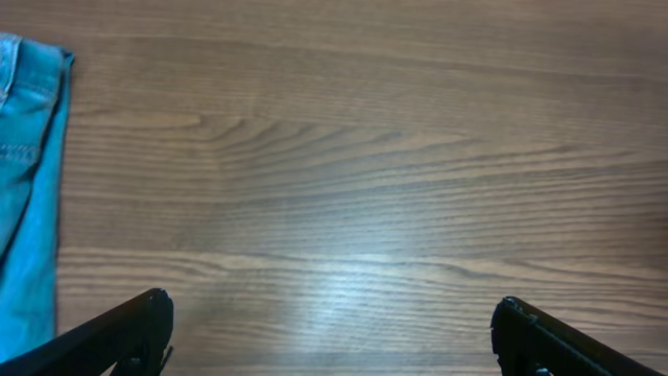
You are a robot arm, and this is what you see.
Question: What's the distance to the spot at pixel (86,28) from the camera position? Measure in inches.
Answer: ~12.7 in

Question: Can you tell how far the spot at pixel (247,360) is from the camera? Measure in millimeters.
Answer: ~239 mm

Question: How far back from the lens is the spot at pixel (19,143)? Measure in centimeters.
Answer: ~24.1 cm

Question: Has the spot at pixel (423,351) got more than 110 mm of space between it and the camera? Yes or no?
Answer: Yes

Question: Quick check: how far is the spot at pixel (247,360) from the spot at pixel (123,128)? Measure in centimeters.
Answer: ~21.7 cm

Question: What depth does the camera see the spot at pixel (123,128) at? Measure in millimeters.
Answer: ~290 mm

